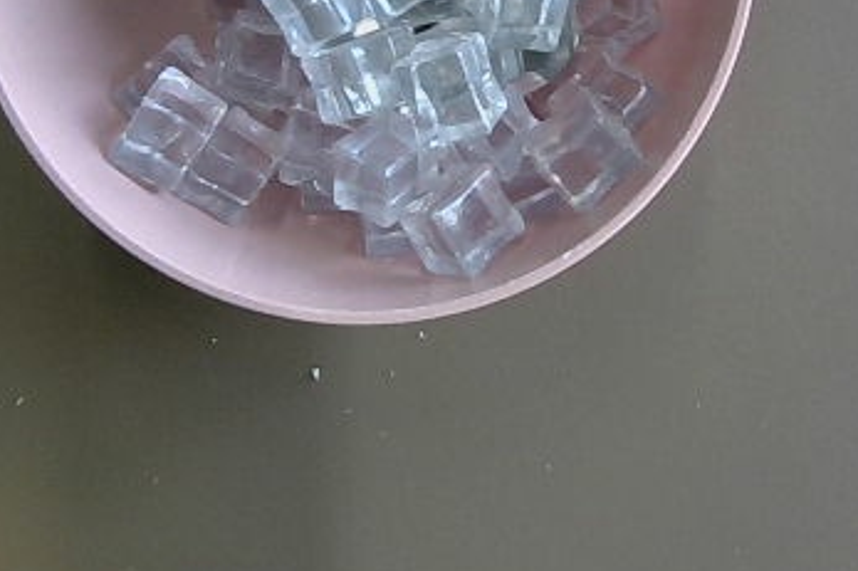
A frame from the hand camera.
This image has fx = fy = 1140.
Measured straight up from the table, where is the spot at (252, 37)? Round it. 6 centimeters
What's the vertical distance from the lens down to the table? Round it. 39 centimeters
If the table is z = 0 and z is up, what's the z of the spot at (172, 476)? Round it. 0 centimeters
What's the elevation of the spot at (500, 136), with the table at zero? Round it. 8 centimeters
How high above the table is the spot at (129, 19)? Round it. 4 centimeters
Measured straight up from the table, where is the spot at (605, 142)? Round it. 8 centimeters
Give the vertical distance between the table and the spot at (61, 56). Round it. 7 centimeters
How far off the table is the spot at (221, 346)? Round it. 0 centimeters
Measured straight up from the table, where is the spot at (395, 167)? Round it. 8 centimeters
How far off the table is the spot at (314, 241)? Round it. 5 centimeters
